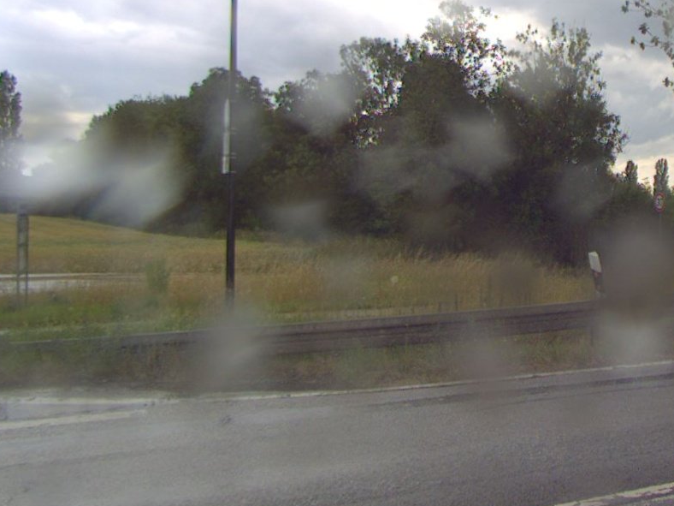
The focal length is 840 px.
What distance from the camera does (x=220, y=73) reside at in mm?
61199

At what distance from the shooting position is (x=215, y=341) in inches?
350

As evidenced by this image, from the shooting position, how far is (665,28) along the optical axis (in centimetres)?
2110

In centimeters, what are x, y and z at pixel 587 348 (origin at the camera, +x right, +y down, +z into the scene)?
(270, 101, 888)

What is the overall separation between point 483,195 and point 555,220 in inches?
127

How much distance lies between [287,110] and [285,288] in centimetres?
3774

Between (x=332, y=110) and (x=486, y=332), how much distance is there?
1501 inches

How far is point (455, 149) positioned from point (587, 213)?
22.7 feet

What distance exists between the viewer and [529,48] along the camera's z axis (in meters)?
36.7

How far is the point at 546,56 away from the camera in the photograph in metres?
36.1

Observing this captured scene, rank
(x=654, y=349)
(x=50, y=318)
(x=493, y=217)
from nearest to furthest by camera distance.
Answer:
(x=50, y=318) < (x=654, y=349) < (x=493, y=217)

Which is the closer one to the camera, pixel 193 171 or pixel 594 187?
pixel 594 187

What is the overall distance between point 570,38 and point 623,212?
786 cm

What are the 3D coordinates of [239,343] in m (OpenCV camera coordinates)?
(-0.94, 0.87, 8.99)

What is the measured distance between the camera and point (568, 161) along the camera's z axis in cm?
3467

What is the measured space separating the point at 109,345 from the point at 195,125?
52607 millimetres

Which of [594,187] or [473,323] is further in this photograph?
[594,187]

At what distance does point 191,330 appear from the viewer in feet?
29.6

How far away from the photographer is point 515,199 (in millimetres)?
34246

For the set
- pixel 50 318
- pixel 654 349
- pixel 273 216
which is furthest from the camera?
pixel 273 216

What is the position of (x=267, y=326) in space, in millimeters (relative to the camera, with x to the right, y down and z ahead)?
(-679, 724, 9133)

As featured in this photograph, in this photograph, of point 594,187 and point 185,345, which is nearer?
point 185,345

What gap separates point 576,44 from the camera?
3562 centimetres
